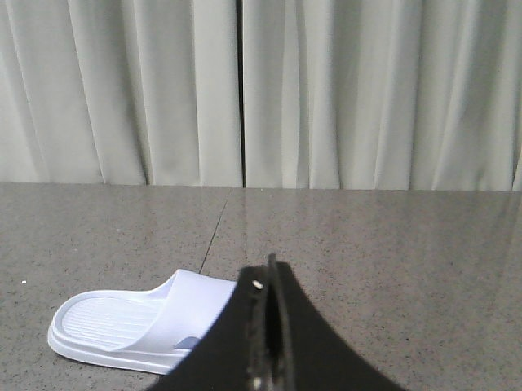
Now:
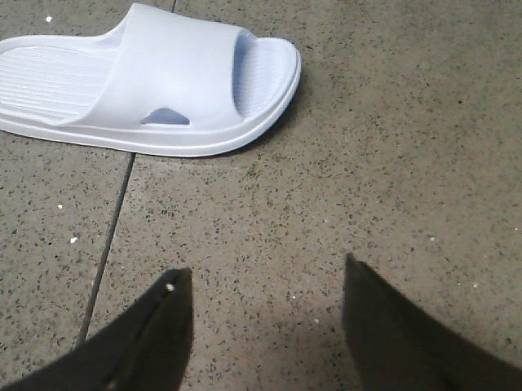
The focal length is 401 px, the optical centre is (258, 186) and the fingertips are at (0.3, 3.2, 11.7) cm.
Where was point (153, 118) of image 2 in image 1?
[183, 344]
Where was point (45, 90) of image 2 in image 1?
[104, 327]
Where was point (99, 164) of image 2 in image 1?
[134, 384]
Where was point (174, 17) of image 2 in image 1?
[204, 278]
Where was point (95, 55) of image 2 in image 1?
[143, 304]
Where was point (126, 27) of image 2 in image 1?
[172, 284]
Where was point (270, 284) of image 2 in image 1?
out of view
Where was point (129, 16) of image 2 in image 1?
[174, 278]
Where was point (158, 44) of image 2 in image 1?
[193, 294]
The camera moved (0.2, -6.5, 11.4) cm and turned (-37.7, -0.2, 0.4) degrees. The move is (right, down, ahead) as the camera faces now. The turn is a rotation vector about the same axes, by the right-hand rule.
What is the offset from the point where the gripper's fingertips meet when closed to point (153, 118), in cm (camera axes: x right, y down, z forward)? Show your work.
Same point in image 1: (183, 344)
Lens distortion: small
With the camera's turn undone = (183, 344) rotated by (37.7, 0.2, -0.4) degrees = (187, 70)
Disparity in y = 70 − 118 = -48 px
Pixels from centre = 70 − 186 = -116 px
Depth = (focal length × move down − pixels from centre × move ahead) / disparity = (401 × (-6.5) − (-116) × 11.4) / (-48) = (-2606.5 − (-1322.4)) / (-48) = -1284.1 / (-48) = 26.8 cm
Right of the camera = (x − centre x) × depth / focal length = (153 − 258) × 26.8 / 401 = -7.0 cm
Down from the camera = (y − centre y) × depth / focal length = (118 − 186) × 26.8 / 401 = -4.5 cm
Offset = (right, down, depth) − fingertips = (-7.0, -4.5, 26.8) − (0.3, 3.2, 11.7) = (-7.3, -7.7, 15.1) cm
Is that point where the fingertips would close? no
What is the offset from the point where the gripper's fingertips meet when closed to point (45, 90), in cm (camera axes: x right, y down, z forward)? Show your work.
Same point in image 1: (104, 327)
Lens distortion: small
With the camera's turn undone = (104, 327) rotated by (37.7, 0.2, -0.4) degrees = (107, 54)
Disparity in x = 107 − 45 = 62 px
Pixels from centre = 107 − 258 = -151 px
Depth = (focal length × move right − pixels from centre × move ahead) / disparity = (401 × 0.2 − (-151) × 11.4) / 62 = (80.2 − (-1721.4)) / 62 = 1801.6 / 62 = 29.1 cm
Right of the camera = (x − centre x) × depth / focal length = (45 − 258) × 29.1 / 401 = -15.5 cm
Down from the camera = (y − centre y) × depth / focal length = (90 − 186) × 29.1 / 401 = -7.0 cm
Offset = (right, down, depth) − fingertips = (-15.5, -7.0, 29.1) − (0.3, 3.2, 11.7) = (-15.8, -10.2, 17.4) cm
Is that point where the fingertips would close? no
